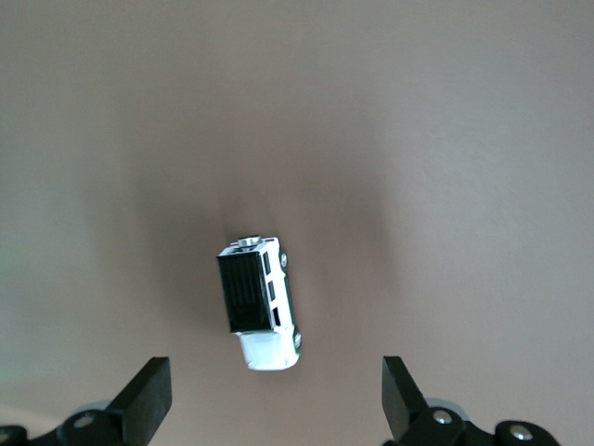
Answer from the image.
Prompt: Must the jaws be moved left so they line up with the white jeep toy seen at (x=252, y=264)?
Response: yes

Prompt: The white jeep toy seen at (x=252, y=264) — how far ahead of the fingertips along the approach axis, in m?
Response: Estimated 0.145 m.

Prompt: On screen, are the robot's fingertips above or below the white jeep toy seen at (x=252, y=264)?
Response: The robot's fingertips appear below the white jeep toy seen at (x=252, y=264) in the picture.

